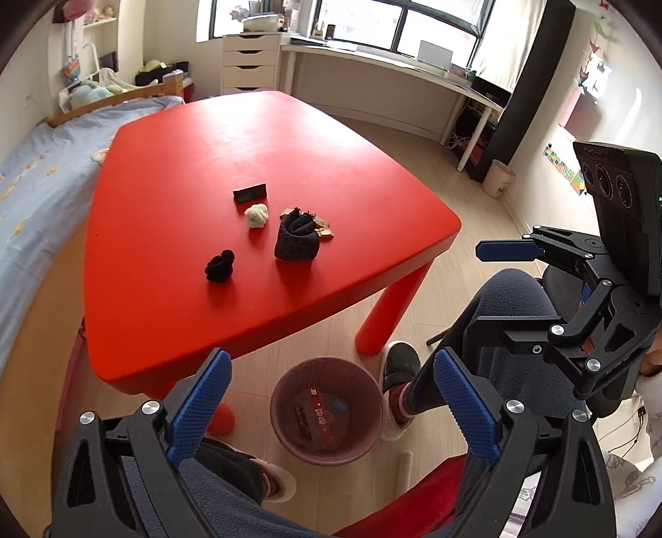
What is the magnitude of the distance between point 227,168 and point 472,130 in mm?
1998

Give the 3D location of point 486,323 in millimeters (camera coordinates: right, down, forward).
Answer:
(79, 27, 113)

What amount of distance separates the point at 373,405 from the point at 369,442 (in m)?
0.084

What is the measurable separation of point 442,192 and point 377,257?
135.2 centimetres

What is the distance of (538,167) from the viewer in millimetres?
1172

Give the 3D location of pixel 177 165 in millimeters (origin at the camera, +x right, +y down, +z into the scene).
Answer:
(-254, -174, 356)

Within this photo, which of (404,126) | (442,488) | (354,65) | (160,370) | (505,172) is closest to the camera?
(160,370)

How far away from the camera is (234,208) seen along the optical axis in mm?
307

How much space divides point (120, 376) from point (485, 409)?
10.08 inches

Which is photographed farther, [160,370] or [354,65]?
[354,65]

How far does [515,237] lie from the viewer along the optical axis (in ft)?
4.268

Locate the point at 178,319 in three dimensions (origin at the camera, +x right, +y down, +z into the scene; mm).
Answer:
(-138, 44, 206)

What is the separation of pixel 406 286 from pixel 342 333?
31.9cm

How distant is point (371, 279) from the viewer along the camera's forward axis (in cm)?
27.7

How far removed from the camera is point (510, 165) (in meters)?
1.435

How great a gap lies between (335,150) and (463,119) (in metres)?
1.923

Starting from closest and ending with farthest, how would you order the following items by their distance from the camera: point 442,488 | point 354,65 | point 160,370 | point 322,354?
point 160,370
point 442,488
point 322,354
point 354,65

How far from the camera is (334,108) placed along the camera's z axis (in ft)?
6.057

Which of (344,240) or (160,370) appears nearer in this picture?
(160,370)

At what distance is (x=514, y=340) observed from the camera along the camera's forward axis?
0.323 ft

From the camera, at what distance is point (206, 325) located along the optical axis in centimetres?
20.8

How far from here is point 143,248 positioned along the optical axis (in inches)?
9.68
